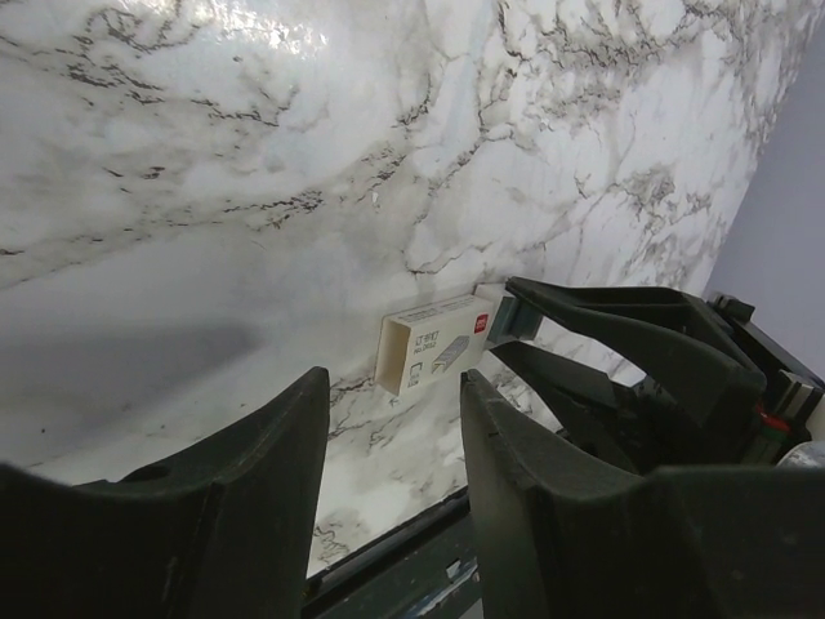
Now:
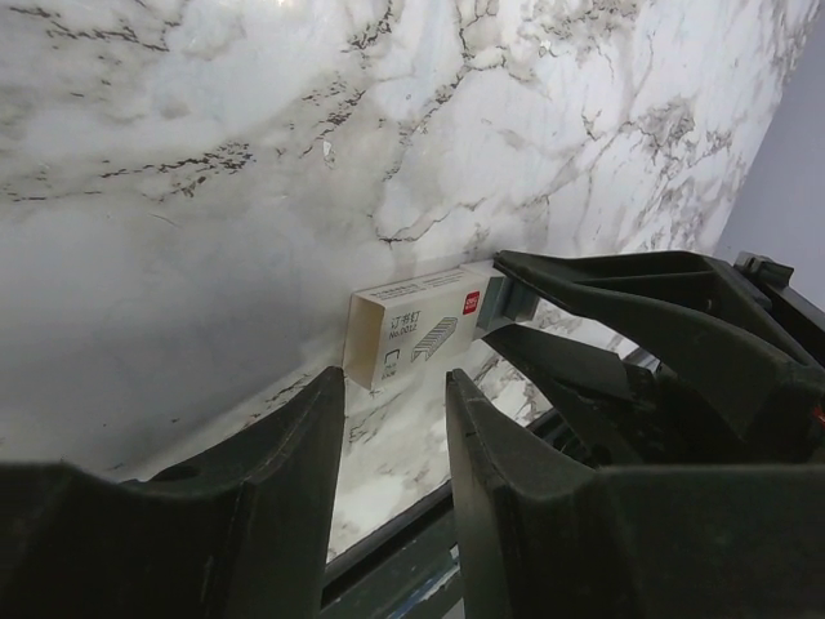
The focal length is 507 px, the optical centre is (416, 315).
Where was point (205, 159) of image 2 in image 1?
[291, 201]
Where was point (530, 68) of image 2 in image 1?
[532, 140]
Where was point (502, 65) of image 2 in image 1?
[510, 137]
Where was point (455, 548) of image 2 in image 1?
[454, 566]
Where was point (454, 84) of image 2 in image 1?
[472, 151]
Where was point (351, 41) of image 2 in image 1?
[399, 119]
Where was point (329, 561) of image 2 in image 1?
[337, 561]
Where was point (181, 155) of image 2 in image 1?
[276, 198]
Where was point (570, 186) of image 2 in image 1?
[564, 236]
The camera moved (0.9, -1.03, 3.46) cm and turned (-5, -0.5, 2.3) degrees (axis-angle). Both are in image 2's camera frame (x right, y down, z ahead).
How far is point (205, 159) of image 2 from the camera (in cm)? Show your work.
In image 1: (291, 201)
Lens distortion: small
With the camera's turn undone = (291, 201) rotated by (5, 0.5, -2.3) degrees = (287, 159)
Disparity in x = 287 - 205 = 82 px
Pixels from centre = 287 - 416 = -129 px
Depth = (focal length × move right - pixels from centre × move ahead) / disparity = (507 × 0.9 - (-129) × 3.46) / 82 = (456.3 - (-446.34)) / 82 = 902.64 / 82 = 11.0 cm
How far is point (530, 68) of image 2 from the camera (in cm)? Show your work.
In image 1: (532, 140)
Lens distortion: small
With the camera's turn undone = (532, 140) rotated by (5, 0.5, -2.3) degrees = (533, 84)
Disparity in y = 84 - 68 = 16 px
Pixels from centre = 84 - 315 = -231 px
Depth = (focal length × move down - pixels from centre × move ahead) / disparity = (507 × (-1.03) - (-231) × 3.46) / 16 = (-522.21 - (-799.26)) / 16 = 277.05 / 16 = 17.3 cm
